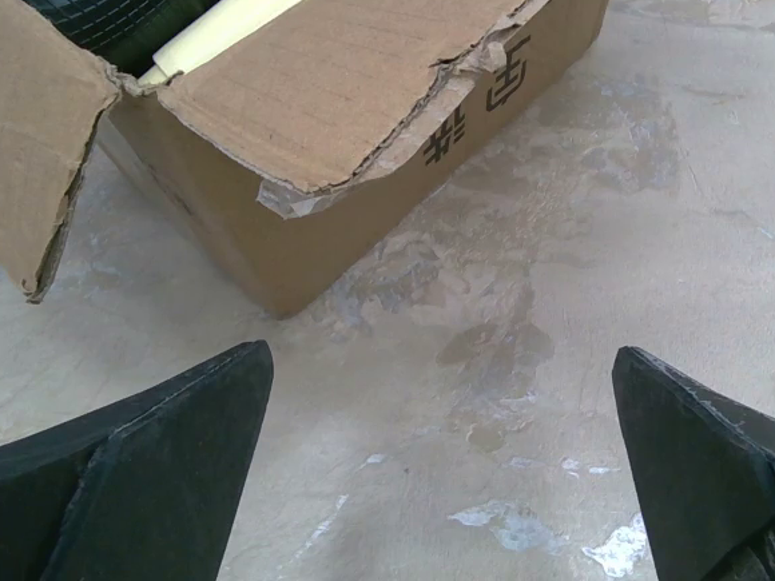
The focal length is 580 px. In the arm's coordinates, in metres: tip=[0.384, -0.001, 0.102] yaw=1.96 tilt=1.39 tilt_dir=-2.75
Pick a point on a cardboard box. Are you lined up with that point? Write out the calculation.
Cardboard box: at (290, 146)
Spot straight below the gripper: (452, 446)
Error right in the image ≈ -0.027 m
Error up in the image ≈ 0.020 m
Image right, in the arm's axes = (cos(yaw), sin(yaw)) = (cos(1.96), sin(1.96)) = (-0.379, 0.925)
Image up, in the arm's axes = (-sin(yaw), cos(yaw)) = (-0.925, -0.379)
Move = error right × image right + error up × image up = -0.027 × (-0.379, 0.925) + 0.020 × (-0.925, -0.379) = (-0.008, -0.033) m
Target = tip + move = (0.384, -0.001) + (-0.008, -0.033) = (0.376, -0.034) m
Length of the move = √((-0.008)² + (-0.033)²) = 0.034 m
Lined up (within 0.02 m)? 0.034 ≥ 0.02, so no
